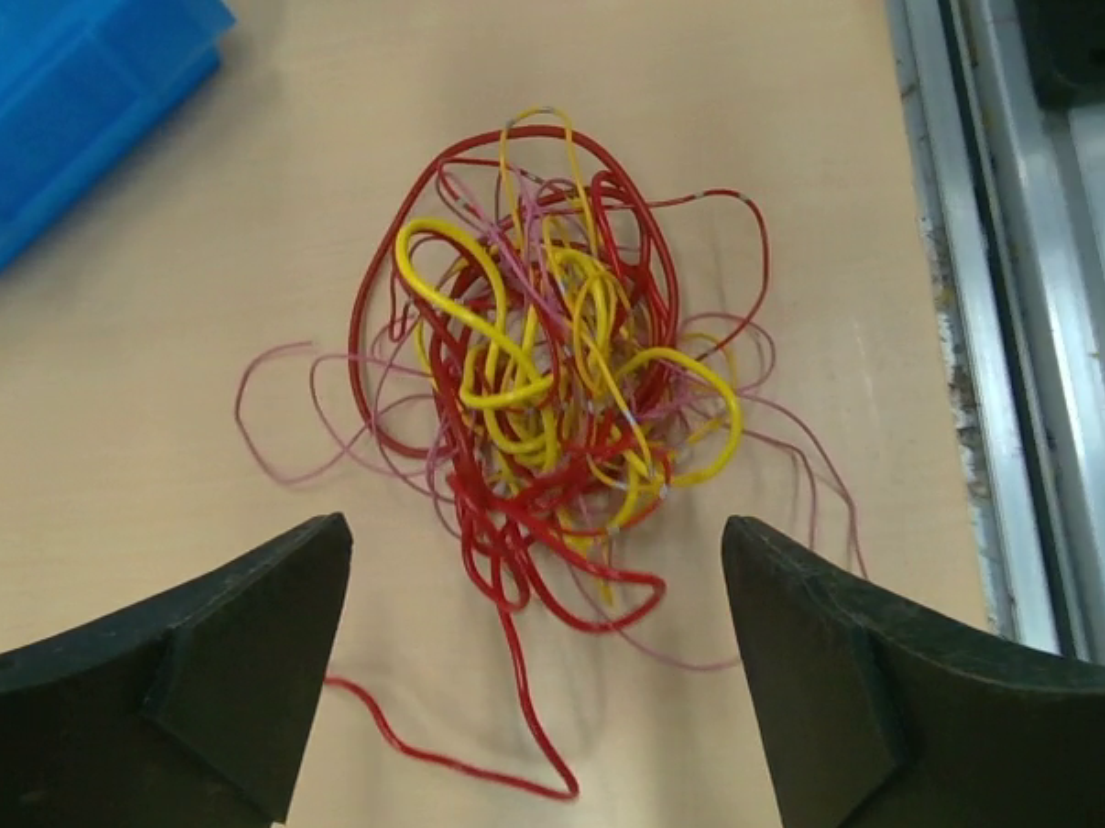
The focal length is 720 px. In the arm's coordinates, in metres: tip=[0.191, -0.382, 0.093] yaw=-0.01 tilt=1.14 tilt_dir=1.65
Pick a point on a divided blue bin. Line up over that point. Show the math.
Divided blue bin: pixel (74, 77)
Where the gripper would land: (588, 556)
Error right in the picture: about -0.162 m
Error up in the picture: about 0.157 m
Picture right, in the arm's axes = (cos(yaw), sin(yaw)) = (cos(-0.01), sin(-0.01)) = (1.000, -0.010)
Picture up, in the arm's axes = (-sin(yaw), cos(yaw)) = (0.010, 1.000)
Move = error right * picture right + error up * picture up = -0.162 * (1.000, -0.010) + 0.157 * (0.010, 1.000) = (-0.160, 0.159) m
Target = tip + move = (0.191, -0.382) + (-0.160, 0.159) = (0.031, -0.223) m
Length of the move = sqrt((-0.160)^2 + 0.159^2) = 0.226 m
Lined up already (within 0.02 m)? 0.226 >= 0.02, so no
